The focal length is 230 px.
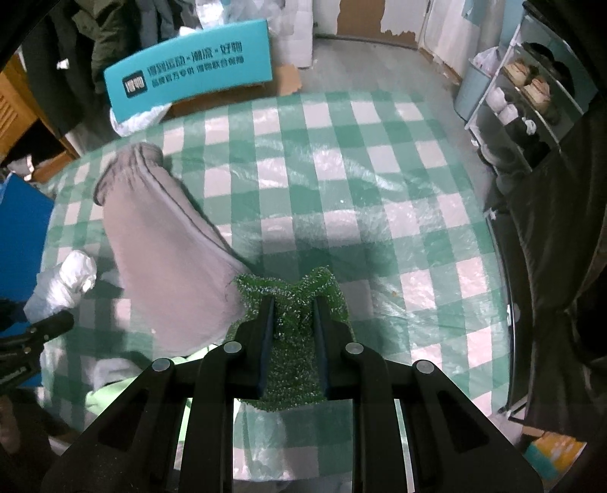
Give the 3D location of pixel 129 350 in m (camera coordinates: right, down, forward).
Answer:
(-0.167, 0.107, 0.177)

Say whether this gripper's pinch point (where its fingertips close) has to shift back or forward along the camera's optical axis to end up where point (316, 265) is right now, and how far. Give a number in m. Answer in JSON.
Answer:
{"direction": "forward", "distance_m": 0.074}

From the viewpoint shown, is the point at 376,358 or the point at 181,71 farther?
the point at 181,71

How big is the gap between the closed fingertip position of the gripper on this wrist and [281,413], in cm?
10.3

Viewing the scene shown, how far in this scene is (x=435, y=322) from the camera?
0.172 meters

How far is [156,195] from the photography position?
185 mm

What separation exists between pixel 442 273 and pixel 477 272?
0.041 metres

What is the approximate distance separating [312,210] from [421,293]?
12.7 centimetres

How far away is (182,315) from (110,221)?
0.111m

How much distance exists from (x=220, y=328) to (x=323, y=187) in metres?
0.161

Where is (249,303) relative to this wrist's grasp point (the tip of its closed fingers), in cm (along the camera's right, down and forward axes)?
(-2.7, -0.2, 0.4)

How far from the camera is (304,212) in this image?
0.722ft

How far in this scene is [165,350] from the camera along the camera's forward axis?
180mm

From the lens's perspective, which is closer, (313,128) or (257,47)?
(313,128)

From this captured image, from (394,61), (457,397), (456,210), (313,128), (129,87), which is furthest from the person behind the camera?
(394,61)

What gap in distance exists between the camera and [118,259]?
0.527ft

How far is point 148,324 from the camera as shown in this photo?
0.620 ft

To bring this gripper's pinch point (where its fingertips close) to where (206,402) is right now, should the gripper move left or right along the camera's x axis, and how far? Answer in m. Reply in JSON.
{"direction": "left", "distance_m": 0.025}

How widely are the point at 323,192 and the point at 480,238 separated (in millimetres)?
171

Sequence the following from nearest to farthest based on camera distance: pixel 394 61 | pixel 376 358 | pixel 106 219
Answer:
pixel 376 358, pixel 106 219, pixel 394 61

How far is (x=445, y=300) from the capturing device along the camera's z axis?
176mm

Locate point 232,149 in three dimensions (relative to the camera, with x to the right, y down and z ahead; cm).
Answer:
(-6.9, -10.7, 24.1)

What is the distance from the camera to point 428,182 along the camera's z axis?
20.9 cm

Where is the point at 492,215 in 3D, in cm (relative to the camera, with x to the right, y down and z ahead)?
(65.7, -9.6, 56.0)

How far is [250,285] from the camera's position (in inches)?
5.30

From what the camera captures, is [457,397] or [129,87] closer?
[457,397]

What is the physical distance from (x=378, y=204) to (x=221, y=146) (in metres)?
0.182
